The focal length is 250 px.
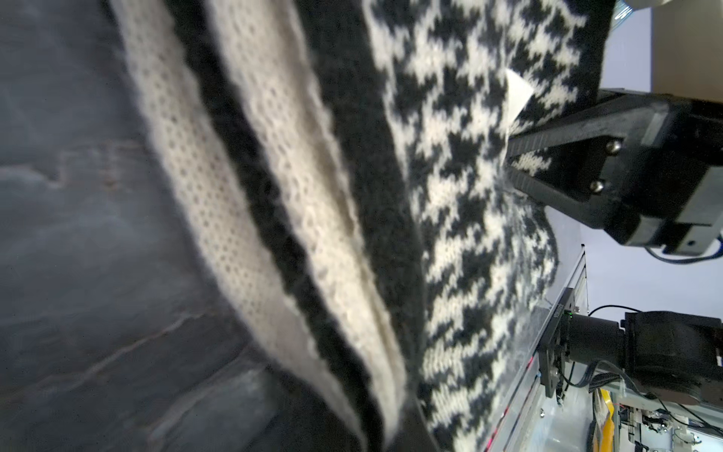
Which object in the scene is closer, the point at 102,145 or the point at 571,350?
the point at 102,145

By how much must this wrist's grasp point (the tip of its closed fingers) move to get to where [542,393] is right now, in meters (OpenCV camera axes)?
(0.224, 0.149, 0.220)

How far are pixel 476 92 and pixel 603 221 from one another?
0.360 ft

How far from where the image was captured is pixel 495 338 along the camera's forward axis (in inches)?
4.40

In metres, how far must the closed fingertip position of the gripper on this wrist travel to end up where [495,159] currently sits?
0.10

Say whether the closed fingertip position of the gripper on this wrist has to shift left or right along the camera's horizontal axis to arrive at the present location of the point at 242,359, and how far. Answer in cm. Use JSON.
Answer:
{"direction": "left", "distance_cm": 3.8}

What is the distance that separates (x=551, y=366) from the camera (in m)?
0.32

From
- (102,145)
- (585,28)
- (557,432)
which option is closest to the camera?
(102,145)

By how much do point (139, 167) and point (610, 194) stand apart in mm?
199

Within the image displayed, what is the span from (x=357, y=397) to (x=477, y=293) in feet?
0.20

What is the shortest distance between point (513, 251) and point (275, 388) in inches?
4.42

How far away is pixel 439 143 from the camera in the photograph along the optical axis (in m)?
0.09

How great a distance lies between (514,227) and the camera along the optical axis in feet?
0.40

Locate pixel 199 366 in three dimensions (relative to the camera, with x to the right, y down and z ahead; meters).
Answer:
(-0.046, 0.038, 0.072)

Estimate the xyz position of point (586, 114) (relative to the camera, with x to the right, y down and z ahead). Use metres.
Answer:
(0.114, -0.052, 0.129)

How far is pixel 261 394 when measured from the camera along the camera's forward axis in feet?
0.27

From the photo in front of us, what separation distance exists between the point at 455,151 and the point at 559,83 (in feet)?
0.30

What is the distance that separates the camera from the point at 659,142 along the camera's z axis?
124 mm

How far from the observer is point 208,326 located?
0.07m

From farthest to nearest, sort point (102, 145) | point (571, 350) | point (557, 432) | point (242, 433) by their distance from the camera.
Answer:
point (557, 432)
point (571, 350)
point (242, 433)
point (102, 145)

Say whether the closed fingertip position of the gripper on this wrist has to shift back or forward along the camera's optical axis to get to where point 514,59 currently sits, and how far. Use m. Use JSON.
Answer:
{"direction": "forward", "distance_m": 0.029}

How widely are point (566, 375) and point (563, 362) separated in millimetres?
62

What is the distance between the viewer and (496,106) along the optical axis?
0.10 m

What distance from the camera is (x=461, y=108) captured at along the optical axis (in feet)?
0.30

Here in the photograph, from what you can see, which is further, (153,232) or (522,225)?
(522,225)

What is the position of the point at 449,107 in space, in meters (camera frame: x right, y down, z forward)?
(0.030, -0.037, 0.087)

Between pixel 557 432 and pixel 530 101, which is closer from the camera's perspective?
pixel 530 101
